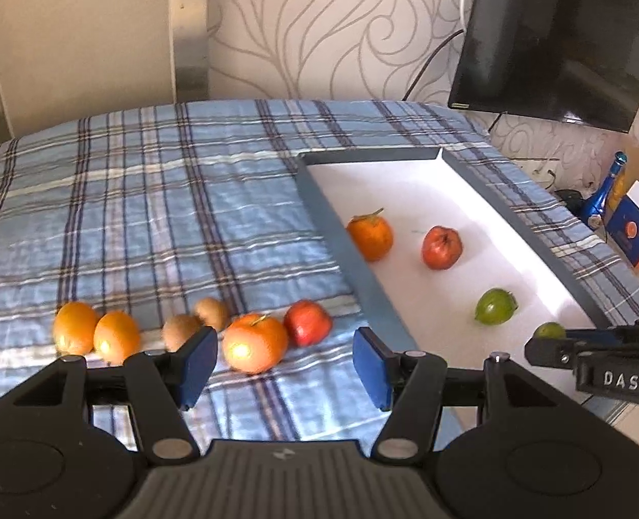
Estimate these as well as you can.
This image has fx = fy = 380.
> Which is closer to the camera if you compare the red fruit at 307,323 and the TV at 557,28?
The red fruit.
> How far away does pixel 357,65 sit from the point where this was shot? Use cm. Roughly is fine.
About 63 cm.
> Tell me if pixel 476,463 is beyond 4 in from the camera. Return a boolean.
False
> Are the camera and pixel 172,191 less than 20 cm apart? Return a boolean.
False
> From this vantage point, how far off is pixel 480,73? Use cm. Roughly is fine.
About 63 cm.
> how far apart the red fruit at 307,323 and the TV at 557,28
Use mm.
About 837 mm.
